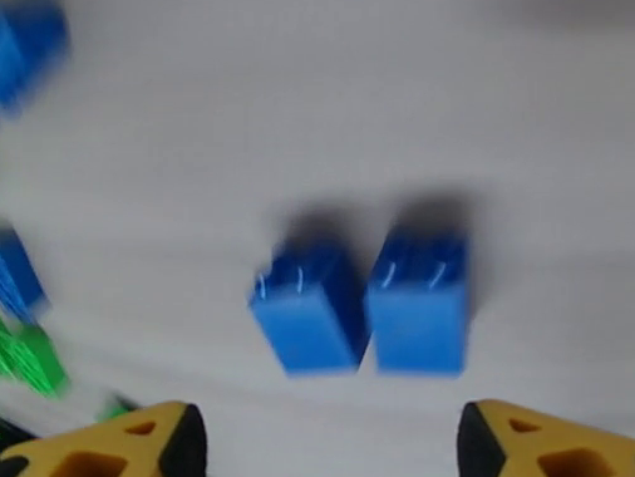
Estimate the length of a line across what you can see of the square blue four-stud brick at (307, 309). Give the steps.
Actual size ≈ 4.9 cm
Edge pixels: (301, 246), (314, 372)
Apparent size = √((314 - 301)² + (372 - 246)²) = 127 px
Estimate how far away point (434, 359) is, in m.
0.169
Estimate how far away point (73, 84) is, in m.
0.213
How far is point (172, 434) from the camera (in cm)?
7.5
